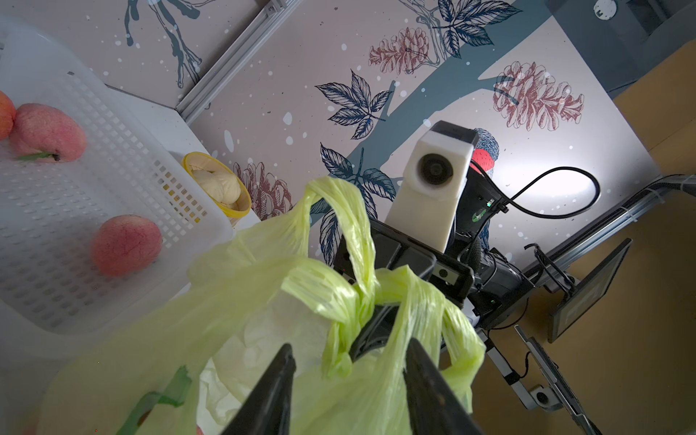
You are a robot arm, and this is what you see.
With the camera turning leftward, would whatever is at the centre of the current view leave the shot earlier or later than the peach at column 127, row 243?
A: earlier
B: later
A
Which direction, left or right, would the peach travel in this view if relocated farther from the gripper on the same side?
A: left
B: right
A
